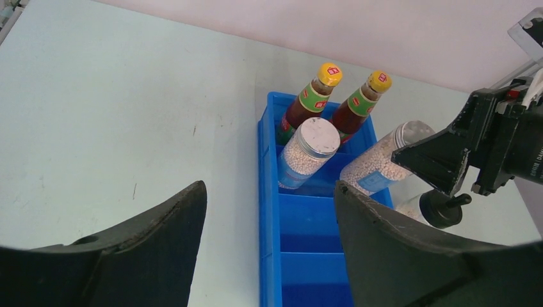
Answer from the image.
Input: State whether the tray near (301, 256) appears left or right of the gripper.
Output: Easy: right.
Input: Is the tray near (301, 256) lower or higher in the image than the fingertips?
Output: The tray near (301, 256) is lower in the image.
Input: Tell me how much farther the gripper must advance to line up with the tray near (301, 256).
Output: 5.9 centimetres or so.
